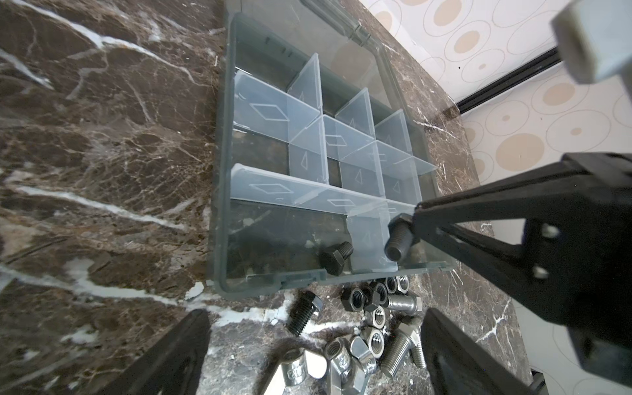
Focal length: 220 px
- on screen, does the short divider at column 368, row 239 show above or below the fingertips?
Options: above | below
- above
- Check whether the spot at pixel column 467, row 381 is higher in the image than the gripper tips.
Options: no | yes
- no
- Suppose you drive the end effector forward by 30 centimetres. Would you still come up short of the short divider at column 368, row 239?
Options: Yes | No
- No
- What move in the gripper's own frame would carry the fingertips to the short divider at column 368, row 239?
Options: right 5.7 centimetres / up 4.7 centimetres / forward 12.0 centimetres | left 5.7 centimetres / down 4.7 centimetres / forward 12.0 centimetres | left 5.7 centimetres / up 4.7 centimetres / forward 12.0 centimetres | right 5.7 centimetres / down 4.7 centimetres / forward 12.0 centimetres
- right 5.7 centimetres / down 4.7 centimetres / forward 12.0 centimetres
